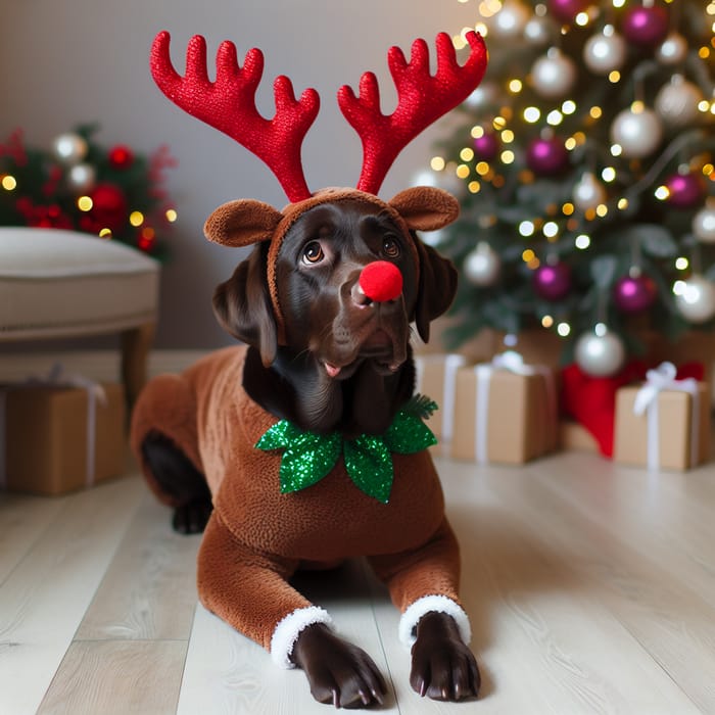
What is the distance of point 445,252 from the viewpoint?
2902mm

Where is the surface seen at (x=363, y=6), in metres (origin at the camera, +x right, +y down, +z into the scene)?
(0.02, -1.35, 3.44)

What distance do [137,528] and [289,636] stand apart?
0.83 metres

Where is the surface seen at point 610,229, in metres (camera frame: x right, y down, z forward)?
(0.79, -0.40, 2.80)

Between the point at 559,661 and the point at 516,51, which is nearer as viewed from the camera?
the point at 559,661

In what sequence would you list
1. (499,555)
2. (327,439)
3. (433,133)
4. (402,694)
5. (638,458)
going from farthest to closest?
(433,133)
(638,458)
(499,555)
(327,439)
(402,694)

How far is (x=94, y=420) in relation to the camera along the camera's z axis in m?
2.26

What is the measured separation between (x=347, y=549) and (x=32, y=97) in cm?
271

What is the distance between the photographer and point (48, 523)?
1.93 meters

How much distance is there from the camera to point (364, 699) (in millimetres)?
1077

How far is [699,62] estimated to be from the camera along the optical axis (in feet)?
8.66

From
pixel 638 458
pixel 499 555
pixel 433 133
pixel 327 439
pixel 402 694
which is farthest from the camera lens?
pixel 433 133

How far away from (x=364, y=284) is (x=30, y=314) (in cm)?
129

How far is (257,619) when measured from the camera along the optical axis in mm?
1241

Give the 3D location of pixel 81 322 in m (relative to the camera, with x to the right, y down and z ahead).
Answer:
(-0.72, -0.09, 2.34)

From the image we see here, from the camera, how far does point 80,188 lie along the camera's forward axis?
120 inches

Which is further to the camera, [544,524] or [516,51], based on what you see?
[516,51]

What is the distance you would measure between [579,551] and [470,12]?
94.0 inches

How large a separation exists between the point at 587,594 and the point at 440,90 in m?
0.87

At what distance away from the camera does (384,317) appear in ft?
3.80

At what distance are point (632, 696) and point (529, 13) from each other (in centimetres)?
223

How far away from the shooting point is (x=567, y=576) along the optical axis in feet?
5.29
